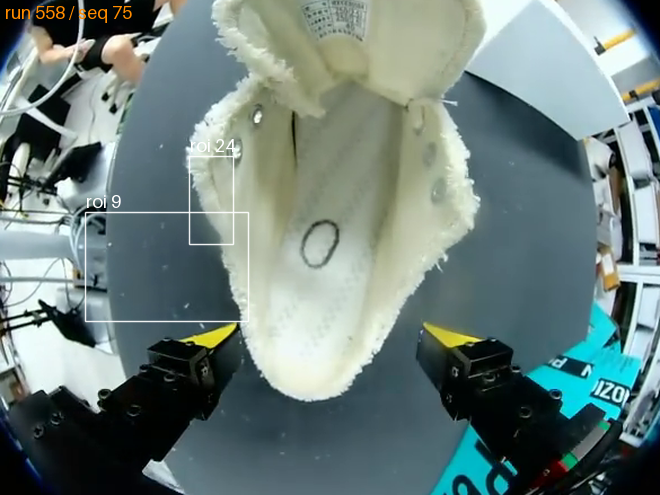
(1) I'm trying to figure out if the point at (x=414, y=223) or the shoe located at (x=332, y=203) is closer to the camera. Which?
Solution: The point at (x=414, y=223).
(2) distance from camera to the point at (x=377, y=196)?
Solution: About 15.8cm.
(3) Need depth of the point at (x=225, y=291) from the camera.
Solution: About 15.6cm.
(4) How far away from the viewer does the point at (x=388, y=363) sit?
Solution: About 16.8cm.
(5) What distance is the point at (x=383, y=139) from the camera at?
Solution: About 16.2cm.
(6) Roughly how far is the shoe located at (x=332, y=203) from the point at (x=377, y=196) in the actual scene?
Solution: About 3.2cm.
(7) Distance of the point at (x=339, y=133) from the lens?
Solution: About 15.9cm.
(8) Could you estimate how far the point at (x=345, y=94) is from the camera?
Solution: About 16.1cm.
